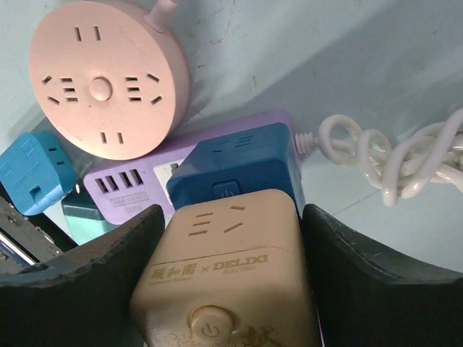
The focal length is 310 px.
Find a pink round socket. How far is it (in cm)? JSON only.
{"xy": [108, 79], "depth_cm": 19.3}
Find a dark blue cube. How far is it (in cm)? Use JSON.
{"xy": [234, 163], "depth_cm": 14.0}
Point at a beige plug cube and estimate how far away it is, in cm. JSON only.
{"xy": [227, 268], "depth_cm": 9.4}
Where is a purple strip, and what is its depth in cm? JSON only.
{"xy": [133, 181], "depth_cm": 22.7}
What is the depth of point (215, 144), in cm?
17.3
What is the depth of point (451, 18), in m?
0.17
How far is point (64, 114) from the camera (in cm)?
21.1
